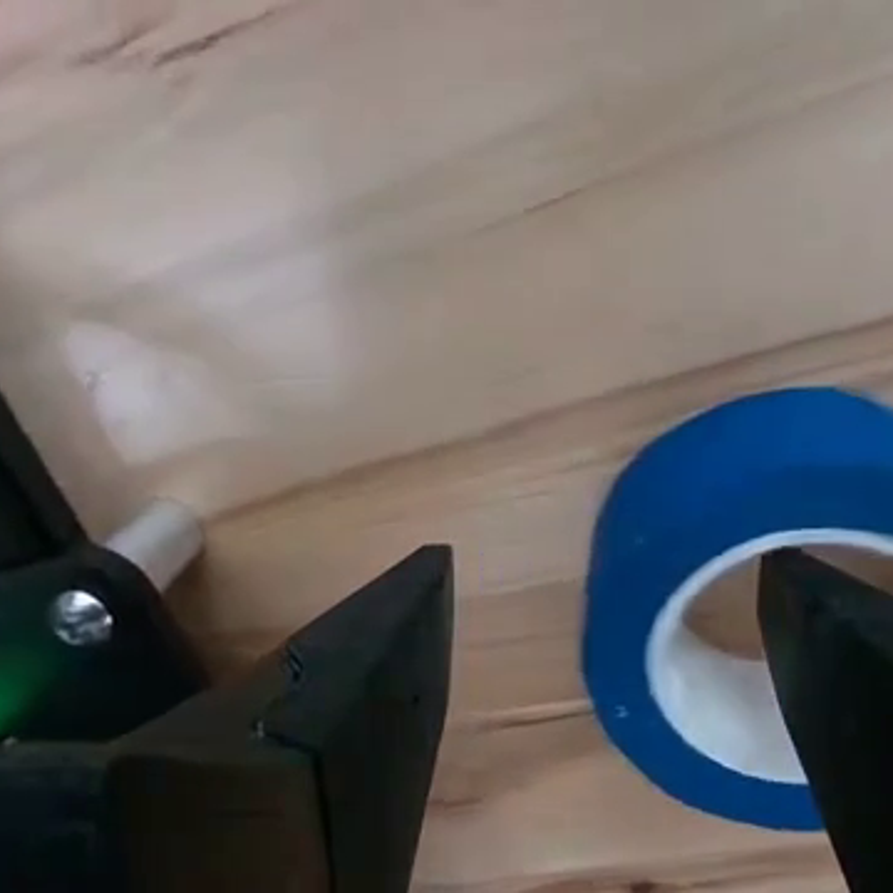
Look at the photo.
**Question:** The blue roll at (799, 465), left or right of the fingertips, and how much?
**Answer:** 2.3 cm right, approximately.

